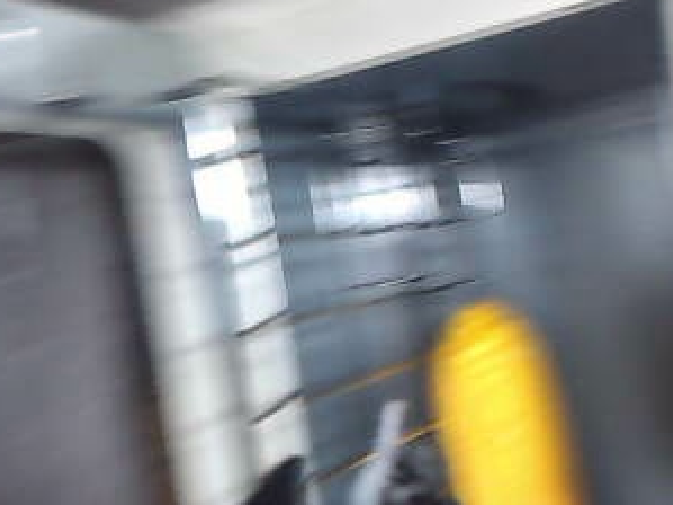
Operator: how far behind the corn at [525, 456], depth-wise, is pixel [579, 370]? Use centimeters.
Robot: 11.1 cm
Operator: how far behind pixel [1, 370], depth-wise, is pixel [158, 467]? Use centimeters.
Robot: 5.2 cm
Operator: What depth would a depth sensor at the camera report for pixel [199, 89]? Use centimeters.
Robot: 32.2 cm
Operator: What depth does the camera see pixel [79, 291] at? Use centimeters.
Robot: 31.2 cm
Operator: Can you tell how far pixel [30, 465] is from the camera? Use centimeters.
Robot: 28.7 cm
